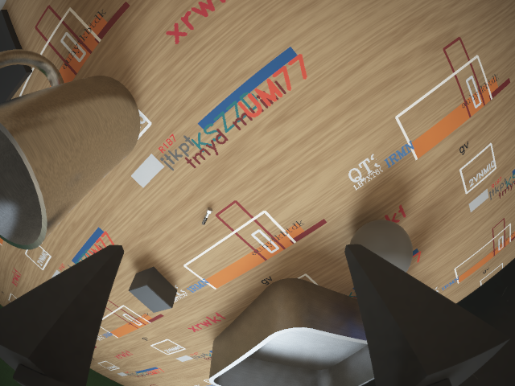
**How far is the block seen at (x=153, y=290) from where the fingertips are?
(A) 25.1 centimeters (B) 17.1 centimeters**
(B) 17.1 centimeters

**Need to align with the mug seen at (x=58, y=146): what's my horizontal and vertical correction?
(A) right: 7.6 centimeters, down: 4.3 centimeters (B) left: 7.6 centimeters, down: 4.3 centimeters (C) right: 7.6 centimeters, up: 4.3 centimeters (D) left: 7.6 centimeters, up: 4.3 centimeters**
(D) left: 7.6 centimeters, up: 4.3 centimeters

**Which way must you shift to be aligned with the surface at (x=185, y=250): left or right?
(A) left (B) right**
(A) left

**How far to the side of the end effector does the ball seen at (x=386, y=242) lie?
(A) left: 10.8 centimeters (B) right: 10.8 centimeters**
(B) right: 10.8 centimeters

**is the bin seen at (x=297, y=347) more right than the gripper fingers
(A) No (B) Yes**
(B) Yes

